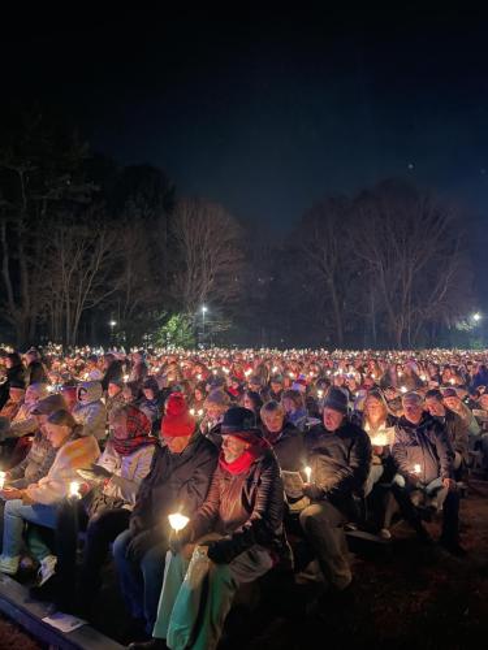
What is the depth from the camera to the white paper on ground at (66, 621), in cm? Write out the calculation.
Edge pixels: (42, 620), (85, 623)
Physical size parallel to the image plane ≈ 31.3 cm
Apparent size = sqrt((85 - 42)^2 + (623 - 620)^2) = 43 px
Focal length ≈ 520 px
Distance = focal length * physical size / apparent size = 520 * 31.3 / 43 = 378.5 cm
